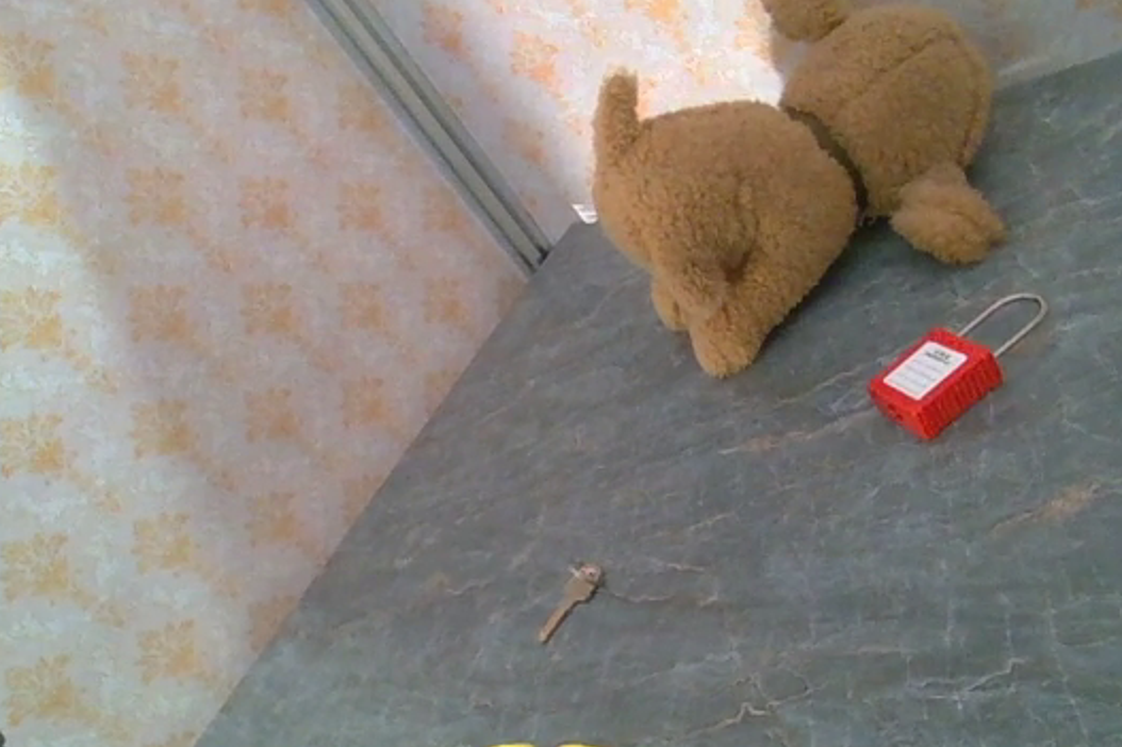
Q: Length of the lock (longest side) (cm)? Format: JSON
A: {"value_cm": 9.7}
